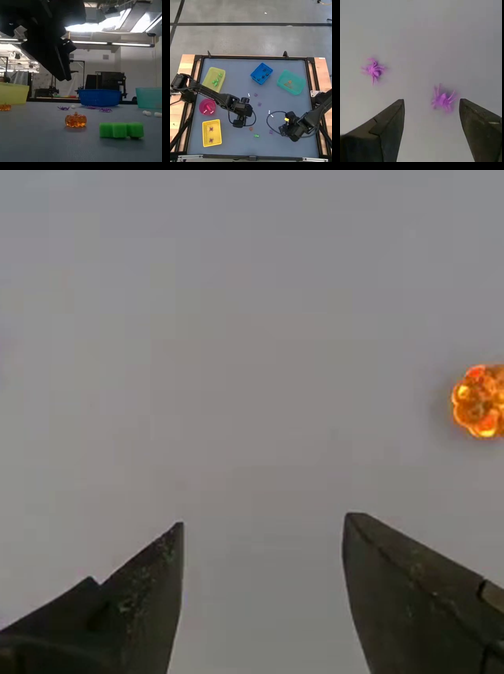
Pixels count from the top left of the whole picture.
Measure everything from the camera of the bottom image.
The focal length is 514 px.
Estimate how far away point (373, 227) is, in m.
0.17
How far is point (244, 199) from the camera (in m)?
0.18
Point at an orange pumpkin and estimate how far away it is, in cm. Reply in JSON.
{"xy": [492, 401], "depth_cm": 15.7}
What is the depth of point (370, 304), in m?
0.17
